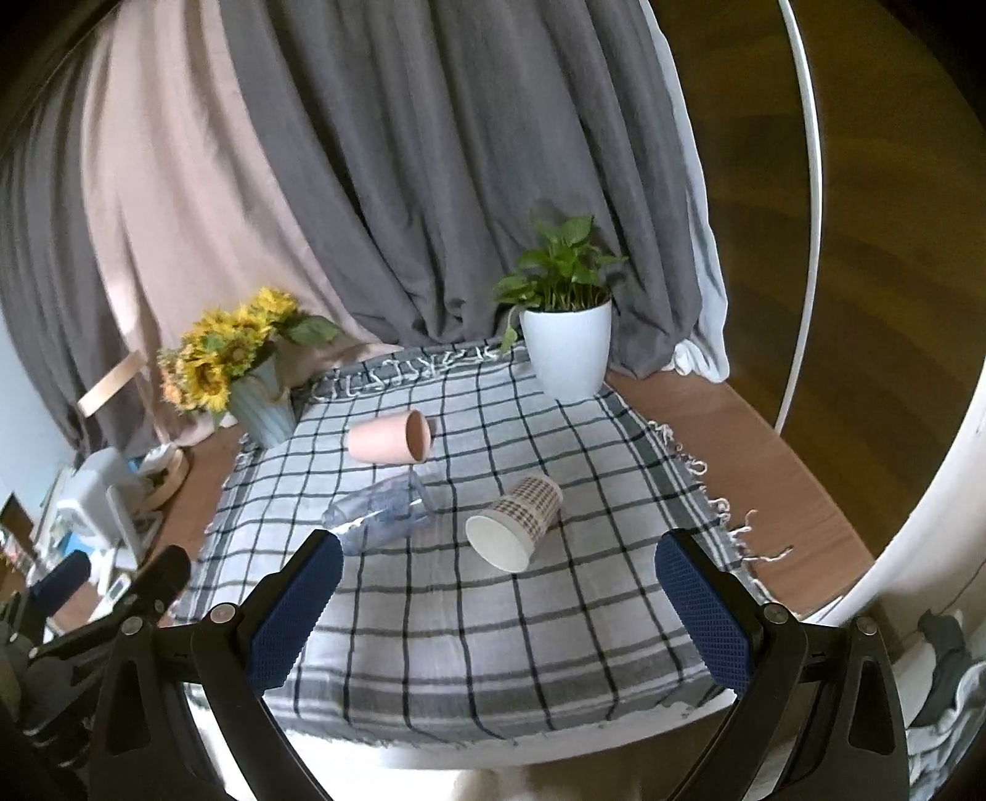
To place the green plant at the blue vase, the robot would have to move it horizontally to the left in the image.
the depth move for the checked cloth at <493, 647> to reach the blue vase, relative to the camera, is farther
Relative to the green plant, the checked cloth at <493, 647> in camera depth is closer.
the depth move for the checked cloth at <493, 647> to reach the pink cup, relative to the camera, is farther
The vertical direction in the picture that takes the pink cup to the checked cloth at <493, 647> is down.
In the photo, the pink cup appears, relative to the green plant, more to the left.
Since the checked cloth at <493, 647> won't move, the blue vase must go to the right in the image to meet it.
The way the pink cup must go, vertically in the frame, to land at the green plant is up.
